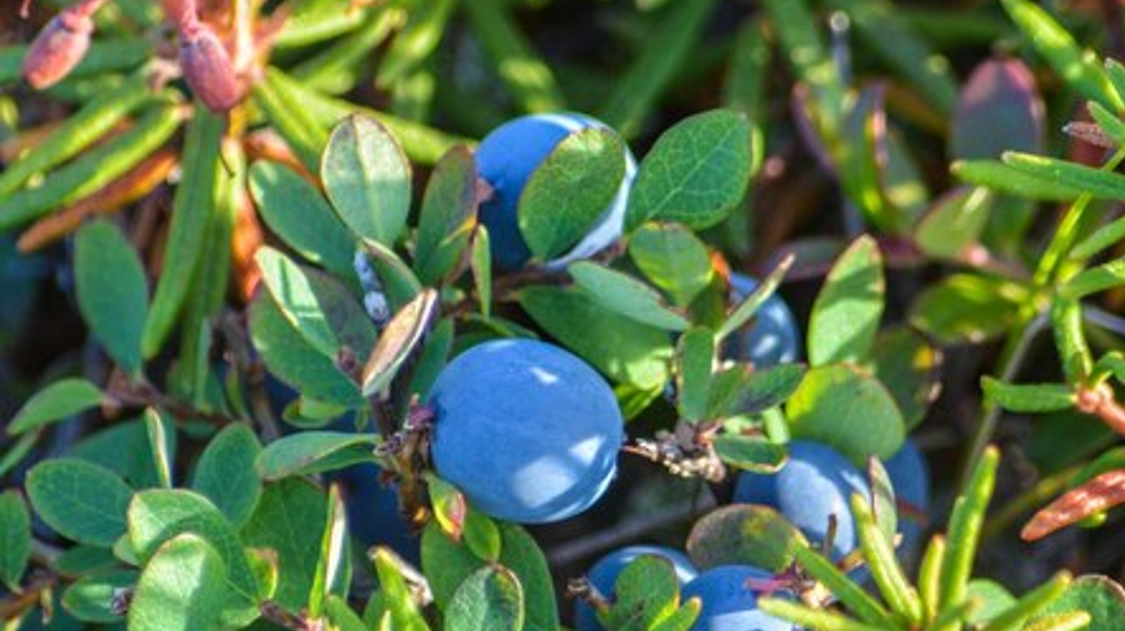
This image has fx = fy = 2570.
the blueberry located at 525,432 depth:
127 mm
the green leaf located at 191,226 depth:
156 mm
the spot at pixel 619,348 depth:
139 mm
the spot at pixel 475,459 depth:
128 mm
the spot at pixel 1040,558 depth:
161 mm
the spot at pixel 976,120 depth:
163 mm
